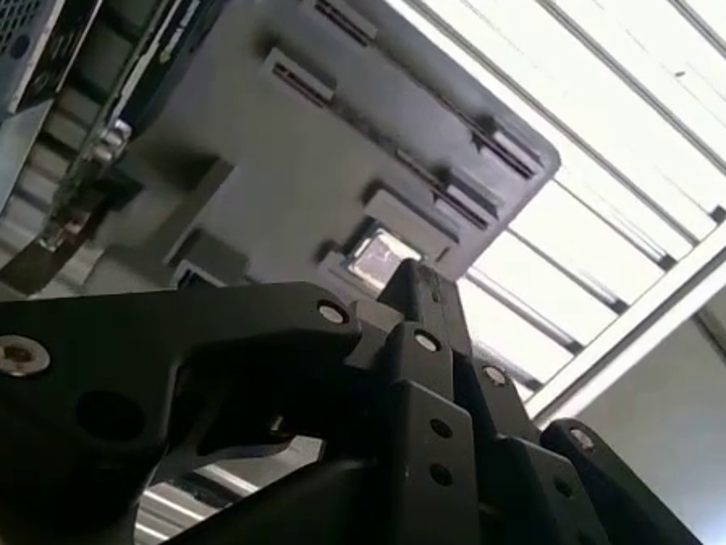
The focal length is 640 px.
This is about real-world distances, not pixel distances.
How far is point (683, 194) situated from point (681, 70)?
0.231 feet

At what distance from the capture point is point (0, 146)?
35.6cm

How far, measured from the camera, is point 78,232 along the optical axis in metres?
0.323

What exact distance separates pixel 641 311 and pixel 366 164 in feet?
0.654

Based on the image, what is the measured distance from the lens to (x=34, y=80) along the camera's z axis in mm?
307

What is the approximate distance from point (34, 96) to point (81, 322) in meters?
0.282

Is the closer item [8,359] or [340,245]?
[8,359]

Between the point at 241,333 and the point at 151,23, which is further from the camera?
the point at 151,23

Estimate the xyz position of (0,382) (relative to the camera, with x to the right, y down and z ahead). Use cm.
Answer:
(-3.8, 1.2, 6.8)

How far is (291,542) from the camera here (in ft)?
0.228

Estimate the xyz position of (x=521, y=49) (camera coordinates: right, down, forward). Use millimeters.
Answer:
(82, -114, 330)

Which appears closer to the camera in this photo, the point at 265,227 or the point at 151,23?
the point at 151,23

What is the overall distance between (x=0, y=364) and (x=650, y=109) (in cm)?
34.6

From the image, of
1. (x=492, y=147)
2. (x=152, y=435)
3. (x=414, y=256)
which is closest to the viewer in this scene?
(x=152, y=435)

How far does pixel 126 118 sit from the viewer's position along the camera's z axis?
0.914 feet

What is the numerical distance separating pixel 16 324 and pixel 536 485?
0.069 meters

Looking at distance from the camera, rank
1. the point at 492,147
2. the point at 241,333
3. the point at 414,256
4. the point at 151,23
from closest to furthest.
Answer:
the point at 241,333 < the point at 151,23 < the point at 492,147 < the point at 414,256

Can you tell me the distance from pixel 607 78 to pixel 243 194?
0.206 metres

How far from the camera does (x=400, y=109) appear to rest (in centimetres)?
33.9

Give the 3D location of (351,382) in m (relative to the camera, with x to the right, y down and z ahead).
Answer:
(-0.002, 0.019, 0.109)

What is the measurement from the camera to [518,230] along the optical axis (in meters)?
0.377

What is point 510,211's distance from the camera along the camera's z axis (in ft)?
1.190

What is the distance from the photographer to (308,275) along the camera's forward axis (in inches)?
15.34
